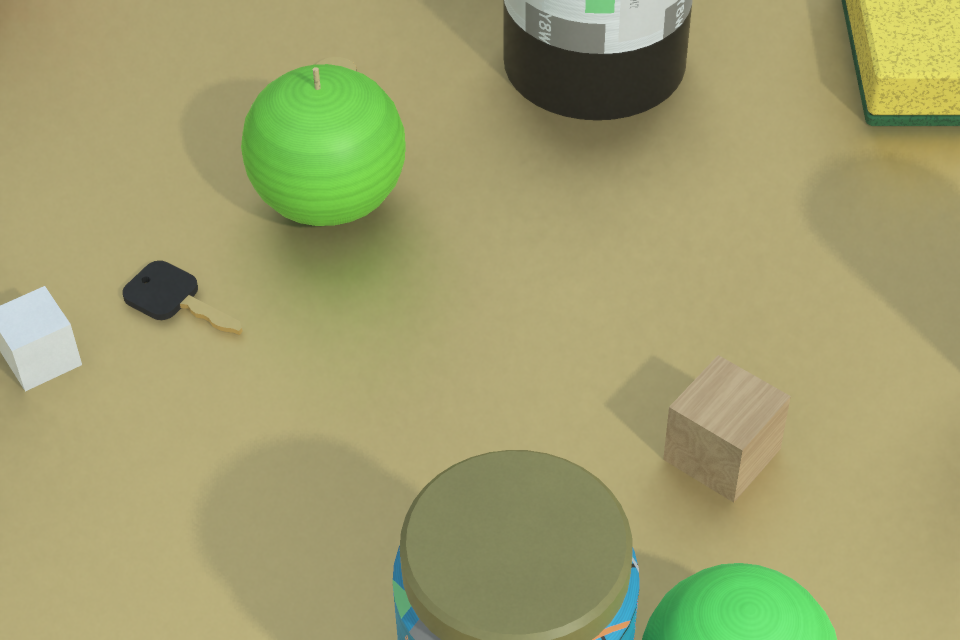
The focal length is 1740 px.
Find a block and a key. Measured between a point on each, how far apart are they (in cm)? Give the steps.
Block: pixel (37, 339), depth ≈ 69.1 cm
Key: pixel (172, 296), depth ≈ 73.5 cm
Gap across the image ≈ 4.9 cm
Depth gap = 73.5 − 69.1 = 4.4 cm
Total distance = √(gap across the image² + depth gap²) = √(4.9² + 4.4²) = 6.6 cm
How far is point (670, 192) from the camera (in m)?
0.778
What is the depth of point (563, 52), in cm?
78.5
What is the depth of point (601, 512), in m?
0.531
